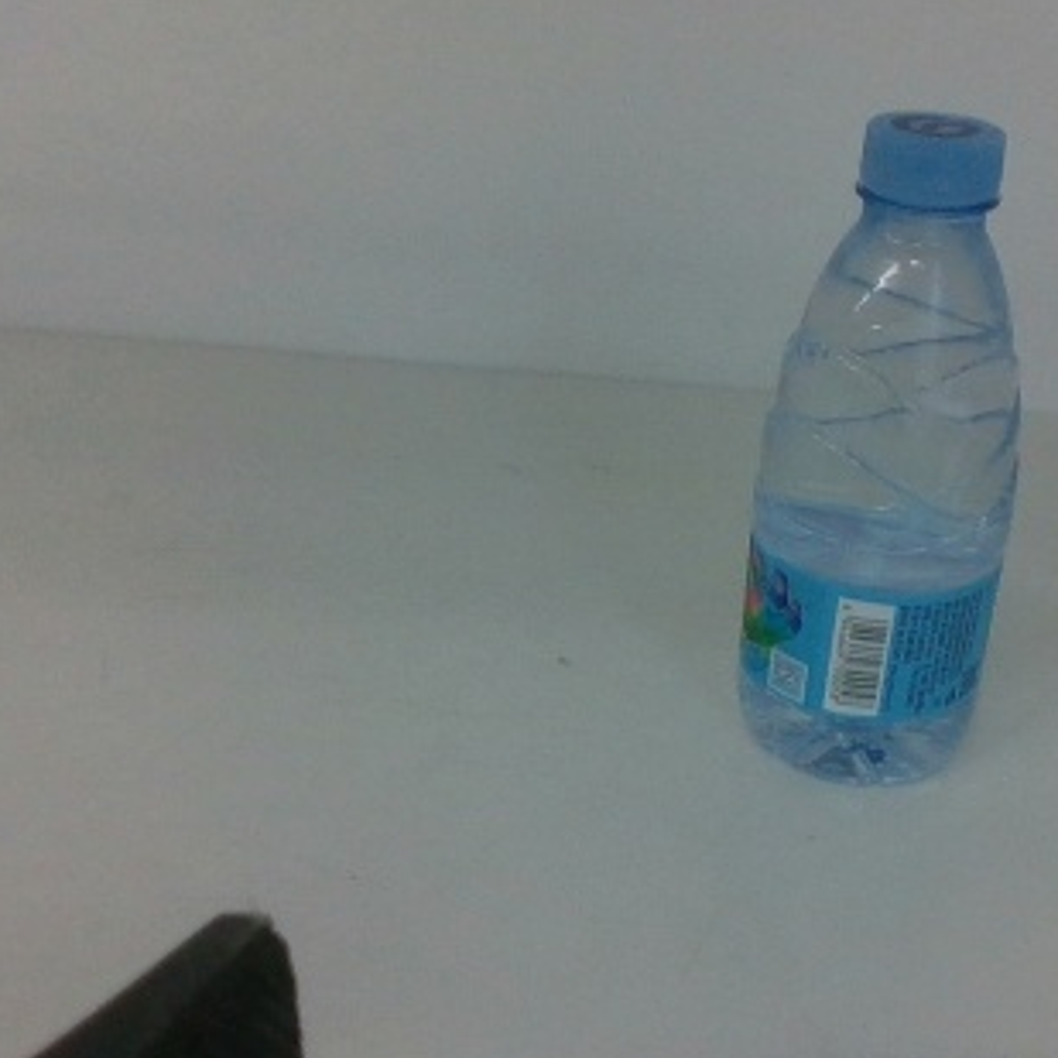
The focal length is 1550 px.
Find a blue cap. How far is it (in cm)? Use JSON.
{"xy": [929, 169], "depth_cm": 35.0}
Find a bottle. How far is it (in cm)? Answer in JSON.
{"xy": [885, 494], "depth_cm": 37.5}
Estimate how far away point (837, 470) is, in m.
0.376
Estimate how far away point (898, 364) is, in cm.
36.3
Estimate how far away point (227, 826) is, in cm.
37.8
